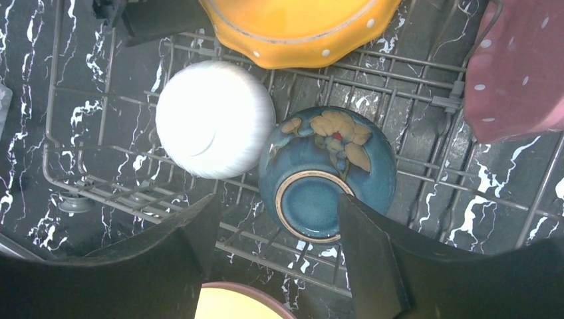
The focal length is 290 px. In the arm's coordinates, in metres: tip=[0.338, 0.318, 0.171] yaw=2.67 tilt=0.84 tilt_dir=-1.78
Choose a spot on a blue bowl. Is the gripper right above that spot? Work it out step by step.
Blue bowl: at (328, 157)
Spot straight below the gripper: (301, 183)
Error right in the picture ≈ 0.018 m
Error up in the picture ≈ 0.018 m
Picture right, in the arm's axes = (cos(yaw), sin(yaw)) = (cos(2.67), sin(2.67)) = (-0.891, 0.454)
Picture up, in the arm's axes = (-sin(yaw), cos(yaw)) = (-0.454, -0.891)
Move = error right × picture right + error up × picture up = 0.018 × (-0.891, 0.454) + 0.018 × (-0.454, -0.891) = (-0.024, -0.008) m
Target = tip + move = (0.338, 0.318) + (-0.024, -0.008) = (0.314, 0.310) m
Distance to move = √((-0.024)² + (-0.008)²) = 0.025 m
Lined up (within 0.02 m)? 0.025 ≥ 0.02, so no
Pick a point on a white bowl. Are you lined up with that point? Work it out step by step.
White bowl: at (216, 116)
Spot straight below the gripper: (301, 183)
Error right in the picture ≈ -0.072 m
Error up in the picture ≈ 0.050 m
Picture right, in the arm's axes = (cos(yaw), sin(yaw)) = (cos(2.67), sin(2.67)) = (-0.891, 0.454)
Picture up, in the arm's axes = (-sin(yaw), cos(yaw)) = (-0.454, -0.891)
Move = error right × picture right + error up × picture up = -0.072 × (-0.891, 0.454) + 0.050 × (-0.454, -0.891) = (0.041, -0.077) m
Target = tip + move = (0.338, 0.318) + (0.041, -0.077) = (0.379, 0.241) m
Distance to move = √(0.041² + (-0.077)²) = 0.087 m
Lined up (within 0.02 m)? 0.087 ≥ 0.02, so no
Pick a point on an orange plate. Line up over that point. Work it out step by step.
Orange plate: at (290, 33)
Spot straight below the gripper: (301, 183)
Error right in the picture ≈ -0.013 m
Error up in the picture ≈ 0.114 m
Picture right, in the arm's axes = (cos(yaw), sin(yaw)) = (cos(2.67), sin(2.67)) = (-0.891, 0.454)
Picture up, in the arm's axes = (-sin(yaw), cos(yaw)) = (-0.454, -0.891)
Move = error right × picture right + error up × picture up = -0.013 × (-0.891, 0.454) + 0.114 × (-0.454, -0.891) = (-0.040, -0.107) m
Target = tip + move = (0.338, 0.318) + (-0.040, -0.107) = (0.298, 0.211) m
Distance to move = √((-0.040)² + (-0.107)²) = 0.114 m
Lined up already (within 0.02 m)? 0.114 ≥ 0.02, so no
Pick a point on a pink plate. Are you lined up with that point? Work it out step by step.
Pink plate: at (513, 94)
Spot straight below the gripper: (301, 183)
Error right in the picture ≈ 0.134 m
Error up in the picture ≈ 0.058 m
Picture right, in the arm's axes = (cos(yaw), sin(yaw)) = (cos(2.67), sin(2.67)) = (-0.891, 0.454)
Picture up, in the arm's axes = (-sin(yaw), cos(yaw)) = (-0.454, -0.891)
Move = error right × picture right + error up × picture up = 0.134 × (-0.891, 0.454) + 0.058 × (-0.454, -0.891) = (-0.146, 0.009) m
Target = tip + move = (0.338, 0.318) + (-0.146, 0.009) = (0.192, 0.327) m
Distance to move = √((-0.146)² + 0.009²) = 0.146 m
Lined up (within 0.02 m)? 0.146 ≥ 0.02, so no
